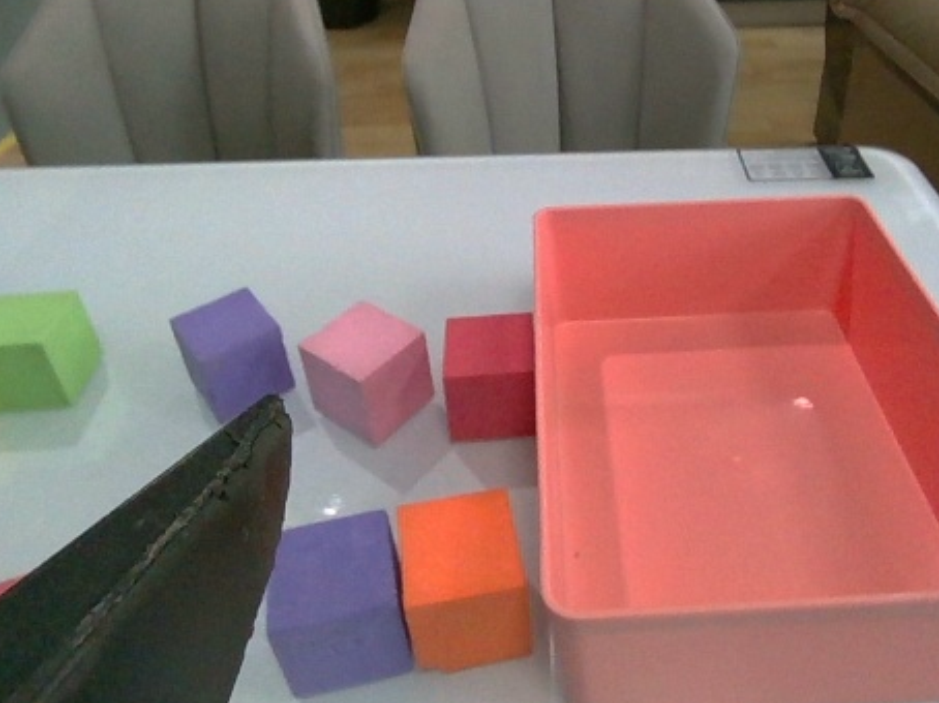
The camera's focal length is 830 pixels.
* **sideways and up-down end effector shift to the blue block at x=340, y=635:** left 0.11 meters and down 0.28 meters
